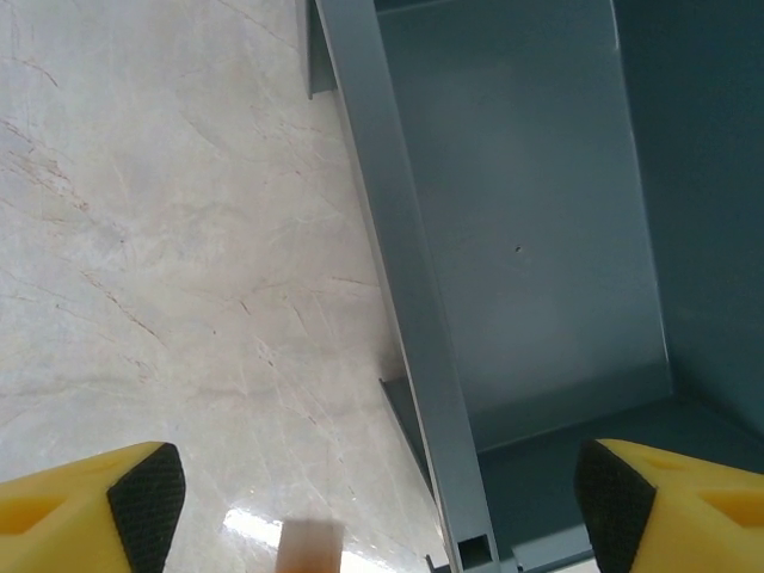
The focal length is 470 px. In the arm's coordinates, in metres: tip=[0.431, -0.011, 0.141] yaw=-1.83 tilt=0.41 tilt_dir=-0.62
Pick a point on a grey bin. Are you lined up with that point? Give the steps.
Grey bin: pixel (558, 154)
Going straight down, the gripper lands at: (335, 348)
Error right in the picture ~ 0.102 m
Error up in the picture ~ 0.087 m
Picture right, in the arm's axes = (cos(yaw), sin(yaw)) = (cos(-1.83), sin(-1.83)) = (-0.256, -0.967)
Picture up, in the arm's axes = (-sin(yaw), cos(yaw)) = (0.967, -0.256)
Move = error right * picture right + error up * picture up = 0.102 * (-0.256, -0.967) + 0.087 * (0.967, -0.256) = (0.058, -0.121) m
New position = tip + move = (0.431, -0.011) + (0.058, -0.121) = (0.489, -0.132) m
Length of the move = sqrt(0.058**2 + (-0.121)**2) = 0.134 m
Lined up (within 0.02 m)? 0.134 >= 0.02, so no
